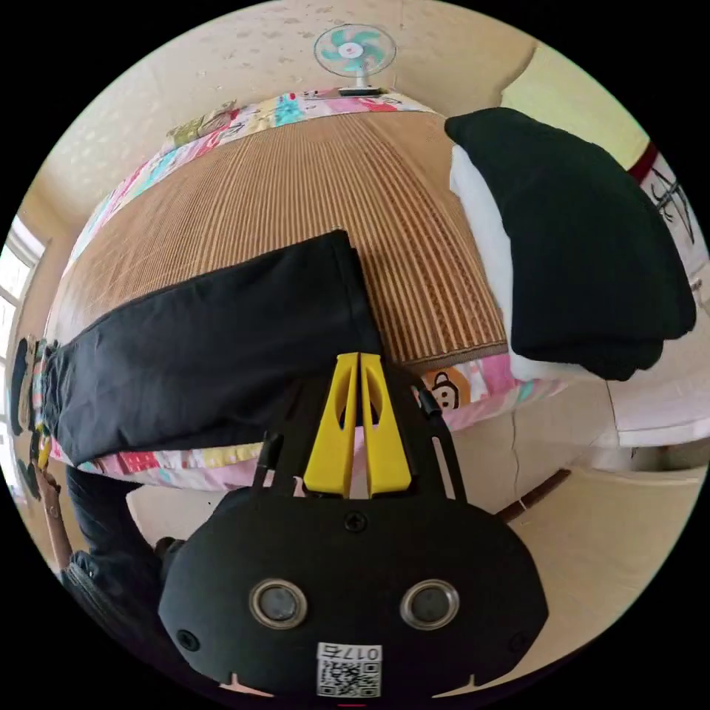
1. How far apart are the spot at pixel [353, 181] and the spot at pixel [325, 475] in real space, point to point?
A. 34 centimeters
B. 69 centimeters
A
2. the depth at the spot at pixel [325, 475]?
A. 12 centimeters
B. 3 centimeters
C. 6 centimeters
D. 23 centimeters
C
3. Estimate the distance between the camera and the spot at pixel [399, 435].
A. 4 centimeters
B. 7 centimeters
B
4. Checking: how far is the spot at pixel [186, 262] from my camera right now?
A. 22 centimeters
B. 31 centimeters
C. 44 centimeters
A
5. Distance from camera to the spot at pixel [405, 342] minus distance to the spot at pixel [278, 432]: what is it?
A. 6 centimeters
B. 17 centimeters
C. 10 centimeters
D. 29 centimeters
C
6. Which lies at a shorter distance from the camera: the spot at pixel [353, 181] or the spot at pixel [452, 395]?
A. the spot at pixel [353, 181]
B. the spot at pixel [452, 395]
B
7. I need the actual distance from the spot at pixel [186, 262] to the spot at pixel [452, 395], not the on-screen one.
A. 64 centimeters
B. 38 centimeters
B
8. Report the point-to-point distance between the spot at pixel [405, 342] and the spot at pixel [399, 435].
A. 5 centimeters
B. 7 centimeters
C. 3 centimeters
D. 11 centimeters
D
